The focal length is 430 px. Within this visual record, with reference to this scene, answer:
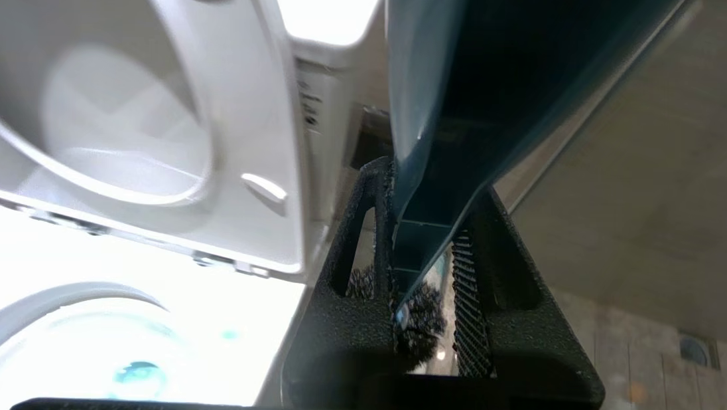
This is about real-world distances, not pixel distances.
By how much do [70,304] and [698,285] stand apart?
108.5 centimetres

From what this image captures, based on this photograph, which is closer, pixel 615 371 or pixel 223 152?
pixel 223 152

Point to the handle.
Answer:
[444, 88]

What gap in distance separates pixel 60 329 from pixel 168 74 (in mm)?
417

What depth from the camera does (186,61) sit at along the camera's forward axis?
30.1 centimetres

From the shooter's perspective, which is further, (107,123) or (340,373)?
(107,123)

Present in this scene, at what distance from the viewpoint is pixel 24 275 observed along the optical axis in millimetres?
516

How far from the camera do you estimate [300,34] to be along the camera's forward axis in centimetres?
29.2

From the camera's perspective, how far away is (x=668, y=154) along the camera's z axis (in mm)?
584

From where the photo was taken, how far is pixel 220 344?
50.4 centimetres

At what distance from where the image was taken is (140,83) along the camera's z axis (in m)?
0.364

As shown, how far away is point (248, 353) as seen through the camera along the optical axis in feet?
1.650

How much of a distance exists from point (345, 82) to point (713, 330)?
3.637 ft

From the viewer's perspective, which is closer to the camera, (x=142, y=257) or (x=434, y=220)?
(x=434, y=220)

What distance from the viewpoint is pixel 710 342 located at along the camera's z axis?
995 millimetres

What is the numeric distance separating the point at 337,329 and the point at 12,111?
1.566ft

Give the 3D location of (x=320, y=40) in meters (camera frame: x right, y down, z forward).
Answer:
(-0.030, -0.115, 0.297)

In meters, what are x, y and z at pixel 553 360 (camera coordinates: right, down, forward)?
(0.033, 0.027, 0.072)
